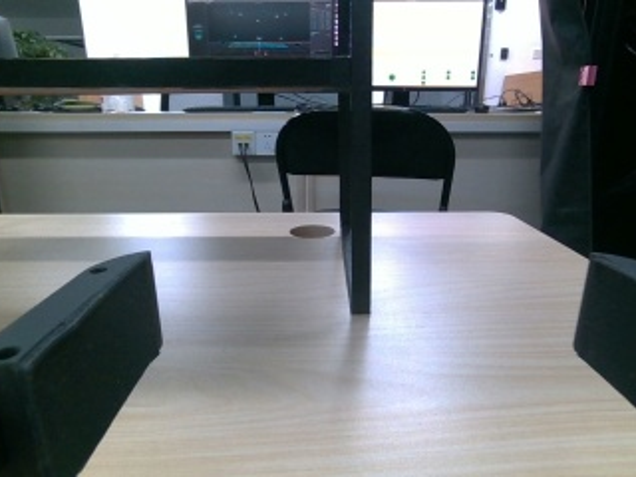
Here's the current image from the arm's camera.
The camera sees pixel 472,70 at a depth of 5.6 ft.
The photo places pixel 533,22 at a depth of 12.1 ft.
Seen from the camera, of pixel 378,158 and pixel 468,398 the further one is pixel 378,158.
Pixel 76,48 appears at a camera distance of 13.4 ft.
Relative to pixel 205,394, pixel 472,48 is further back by 4.8 ft.
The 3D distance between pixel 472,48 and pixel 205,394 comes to 5.9 ft.
